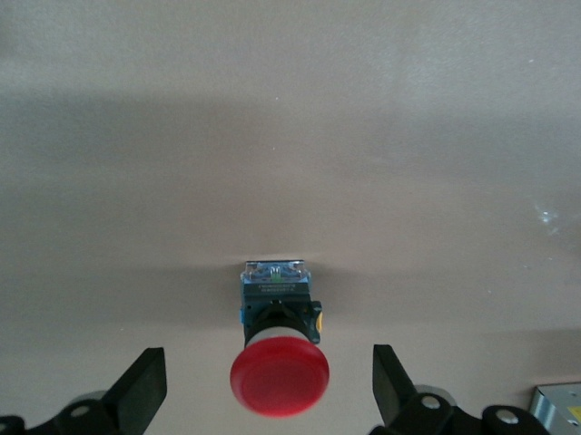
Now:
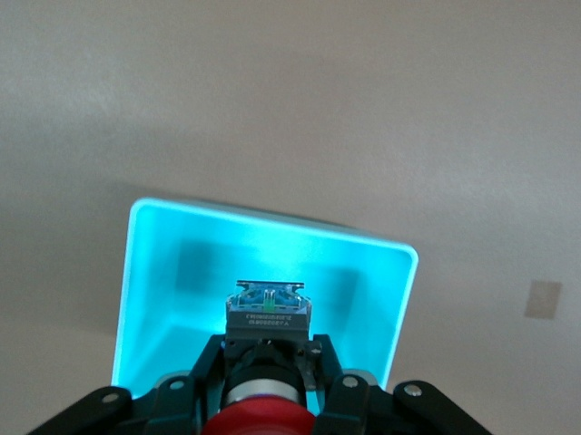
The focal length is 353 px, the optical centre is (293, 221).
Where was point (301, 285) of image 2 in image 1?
moved
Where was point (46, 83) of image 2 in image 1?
out of view
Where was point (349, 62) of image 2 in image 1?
out of view
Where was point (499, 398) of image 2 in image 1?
[188, 63]
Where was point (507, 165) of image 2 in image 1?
out of view
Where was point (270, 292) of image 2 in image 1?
moved
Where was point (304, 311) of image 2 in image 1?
moved
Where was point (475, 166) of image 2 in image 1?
out of view
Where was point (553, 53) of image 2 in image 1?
out of view
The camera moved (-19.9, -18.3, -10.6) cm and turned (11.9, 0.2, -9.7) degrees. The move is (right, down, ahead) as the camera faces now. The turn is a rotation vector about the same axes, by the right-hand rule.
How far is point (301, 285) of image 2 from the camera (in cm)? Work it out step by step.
In image 1: it moved, so can't triangulate
Depth by eye ≈ 17.6 cm
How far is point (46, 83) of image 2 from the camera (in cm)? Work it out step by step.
In image 1: out of view, so can't triangulate
Depth by eye ≈ 22.0 cm
